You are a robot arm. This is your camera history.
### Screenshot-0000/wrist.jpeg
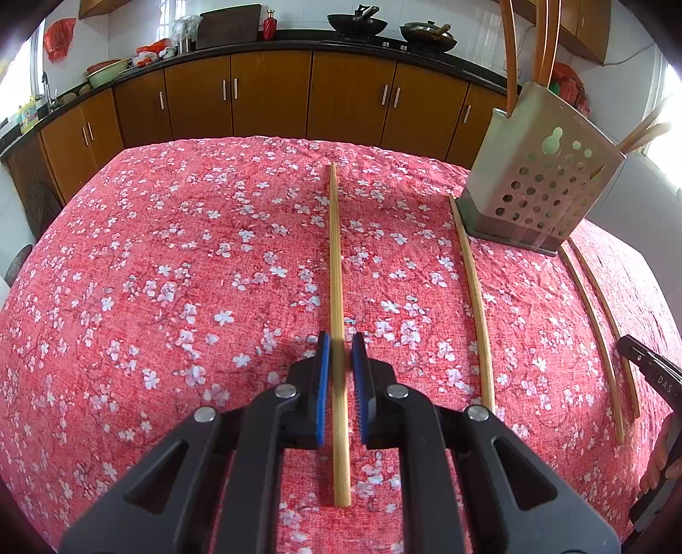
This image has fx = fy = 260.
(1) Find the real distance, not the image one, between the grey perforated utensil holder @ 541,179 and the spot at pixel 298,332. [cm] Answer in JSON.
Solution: {"result_cm": 21.1}
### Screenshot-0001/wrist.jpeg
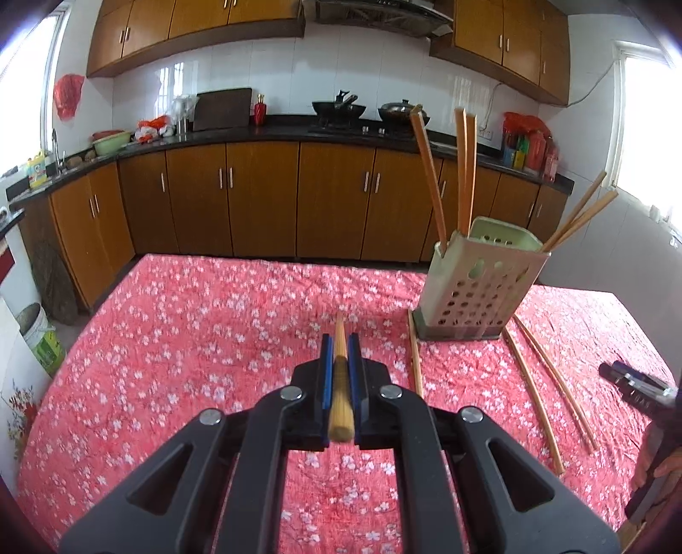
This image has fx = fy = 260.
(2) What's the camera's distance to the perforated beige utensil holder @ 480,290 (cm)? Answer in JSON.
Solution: {"result_cm": 25.6}
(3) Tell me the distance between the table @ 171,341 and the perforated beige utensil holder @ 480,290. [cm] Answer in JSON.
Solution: {"result_cm": 35.2}
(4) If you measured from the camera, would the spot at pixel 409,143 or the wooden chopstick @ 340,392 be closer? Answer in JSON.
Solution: {"result": "wooden chopstick @ 340,392"}
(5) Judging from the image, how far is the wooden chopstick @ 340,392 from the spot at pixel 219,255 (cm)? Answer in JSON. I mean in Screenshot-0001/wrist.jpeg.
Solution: {"result_cm": 156.2}
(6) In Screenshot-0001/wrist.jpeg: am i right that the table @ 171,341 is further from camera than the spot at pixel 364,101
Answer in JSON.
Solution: {"result": false}
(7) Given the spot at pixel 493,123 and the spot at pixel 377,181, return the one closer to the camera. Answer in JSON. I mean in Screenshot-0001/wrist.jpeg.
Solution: {"result": "spot at pixel 377,181"}
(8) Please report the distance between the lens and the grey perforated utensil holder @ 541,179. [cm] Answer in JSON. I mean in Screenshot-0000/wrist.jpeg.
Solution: {"result_cm": 15.1}
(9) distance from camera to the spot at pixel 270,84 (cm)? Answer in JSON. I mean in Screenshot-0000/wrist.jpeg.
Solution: {"result_cm": 92.6}
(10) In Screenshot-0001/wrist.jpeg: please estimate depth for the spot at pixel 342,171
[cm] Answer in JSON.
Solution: {"result_cm": 123.9}
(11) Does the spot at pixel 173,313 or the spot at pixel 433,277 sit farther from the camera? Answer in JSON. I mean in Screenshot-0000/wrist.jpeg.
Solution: {"result": "spot at pixel 433,277"}
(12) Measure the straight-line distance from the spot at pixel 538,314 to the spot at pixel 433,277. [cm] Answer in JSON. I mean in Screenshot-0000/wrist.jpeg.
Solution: {"result_cm": 9.6}
